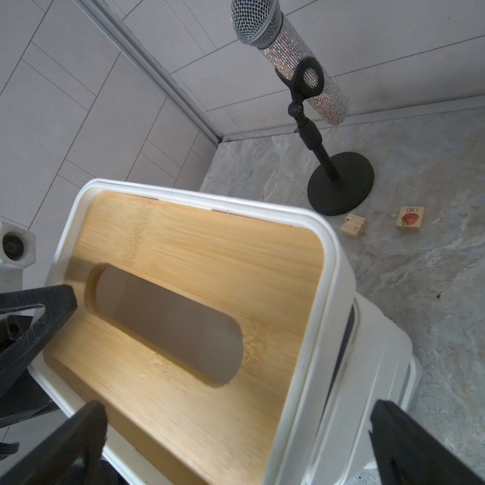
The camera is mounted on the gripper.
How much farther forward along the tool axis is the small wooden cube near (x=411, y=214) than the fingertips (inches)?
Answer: 12.4 in more.
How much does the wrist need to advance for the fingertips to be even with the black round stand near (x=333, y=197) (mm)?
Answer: About 414 mm along the axis.
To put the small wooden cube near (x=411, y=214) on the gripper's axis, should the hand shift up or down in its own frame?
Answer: Go down.
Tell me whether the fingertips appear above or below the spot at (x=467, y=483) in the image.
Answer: In the image, the fingertips are above the spot at (x=467, y=483).
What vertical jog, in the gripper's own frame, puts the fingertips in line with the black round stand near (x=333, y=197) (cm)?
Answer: It's 4.0 cm down in the gripper's frame.
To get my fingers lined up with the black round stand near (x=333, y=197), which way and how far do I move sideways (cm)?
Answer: Roughly 16.4 cm to the right.
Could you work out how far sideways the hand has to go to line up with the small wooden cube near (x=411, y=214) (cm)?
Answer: Something like 24.6 cm to the right.
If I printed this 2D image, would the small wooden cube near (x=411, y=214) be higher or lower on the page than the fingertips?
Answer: The small wooden cube near (x=411, y=214) is higher in the 2D image.
